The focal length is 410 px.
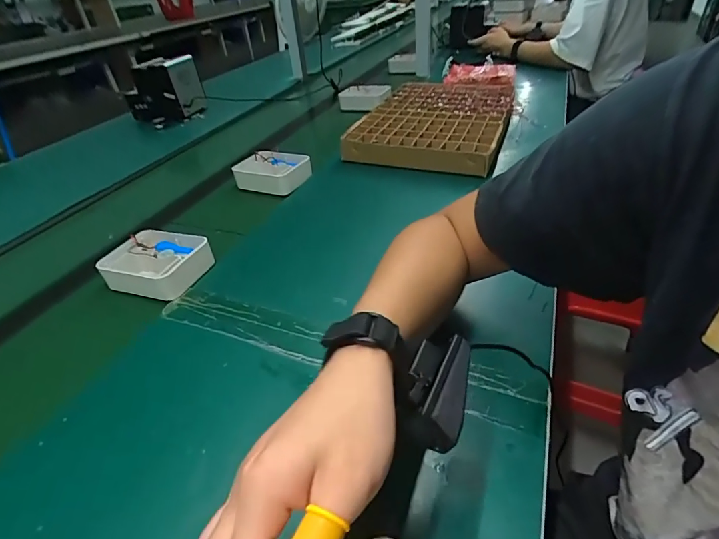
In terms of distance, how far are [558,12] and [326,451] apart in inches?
80.32

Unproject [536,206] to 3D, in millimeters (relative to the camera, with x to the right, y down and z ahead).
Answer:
(137, -49, 317)

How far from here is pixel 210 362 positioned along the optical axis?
44.0 cm

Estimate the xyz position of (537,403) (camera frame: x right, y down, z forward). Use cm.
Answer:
(16.6, 12.5, 38.3)

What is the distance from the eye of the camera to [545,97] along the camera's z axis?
1046 millimetres

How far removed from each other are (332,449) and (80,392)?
360mm

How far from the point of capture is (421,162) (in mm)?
746

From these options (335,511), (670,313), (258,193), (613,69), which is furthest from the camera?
(613,69)

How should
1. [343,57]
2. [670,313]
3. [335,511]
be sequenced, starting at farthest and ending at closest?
[343,57] → [670,313] → [335,511]

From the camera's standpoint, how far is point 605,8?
44.65 inches

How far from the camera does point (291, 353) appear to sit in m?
0.444

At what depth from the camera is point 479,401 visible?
386 mm

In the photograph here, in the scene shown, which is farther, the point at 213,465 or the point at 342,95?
the point at 342,95

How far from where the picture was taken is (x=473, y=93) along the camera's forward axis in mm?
988

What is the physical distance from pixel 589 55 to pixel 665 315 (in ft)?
4.082

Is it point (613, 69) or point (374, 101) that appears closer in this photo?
point (374, 101)

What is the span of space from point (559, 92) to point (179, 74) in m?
1.005

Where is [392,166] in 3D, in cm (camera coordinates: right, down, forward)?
(6.4, -19.9, 79.1)

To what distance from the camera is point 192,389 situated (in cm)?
41.4

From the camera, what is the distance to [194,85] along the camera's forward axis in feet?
3.744

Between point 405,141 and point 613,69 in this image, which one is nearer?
point 405,141

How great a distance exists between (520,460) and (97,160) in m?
1.275

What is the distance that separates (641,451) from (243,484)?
0.950 ft
